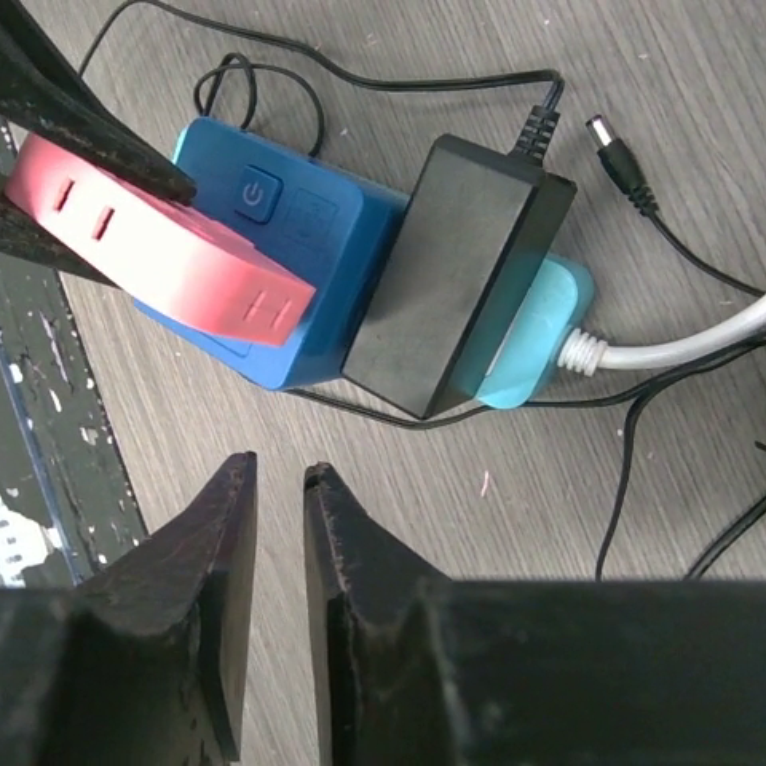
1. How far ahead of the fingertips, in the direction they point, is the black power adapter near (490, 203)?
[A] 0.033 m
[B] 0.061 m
B
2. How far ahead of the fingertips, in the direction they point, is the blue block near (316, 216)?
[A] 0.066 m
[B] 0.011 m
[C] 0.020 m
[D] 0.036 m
A
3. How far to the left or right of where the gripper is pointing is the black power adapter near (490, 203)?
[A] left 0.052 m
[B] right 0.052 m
B
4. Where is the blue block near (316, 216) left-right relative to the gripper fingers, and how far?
Right 0.010 m.
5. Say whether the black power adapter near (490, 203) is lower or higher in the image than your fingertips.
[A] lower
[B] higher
B
